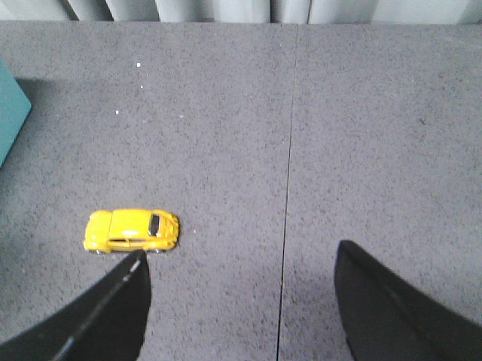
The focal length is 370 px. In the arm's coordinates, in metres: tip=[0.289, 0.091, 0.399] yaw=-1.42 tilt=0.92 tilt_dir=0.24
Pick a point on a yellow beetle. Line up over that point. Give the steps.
Yellow beetle: pixel (132, 231)
Spot straight below the gripper: (287, 360)
Error right in the image: about -0.154 m
Error up in the image: about 0.125 m
Image right, in the arm's axes = (cos(yaw), sin(yaw)) = (cos(-1.42), sin(-1.42)) = (0.150, -0.989)
Image up, in the arm's axes = (-sin(yaw), cos(yaw)) = (0.989, 0.150)
Move = error right * image right + error up * image up = -0.154 * (0.150, -0.989) + 0.125 * (0.989, 0.150) = (0.101, 0.171) m
New position = tip + move = (0.289, 0.091) + (0.101, 0.171) = (0.390, 0.262) m
Length of the move = sqrt(0.101^2 + 0.171^2) = 0.199 m
Lined up before the move (within 0.02 m)? 0.199 >= 0.02, so no
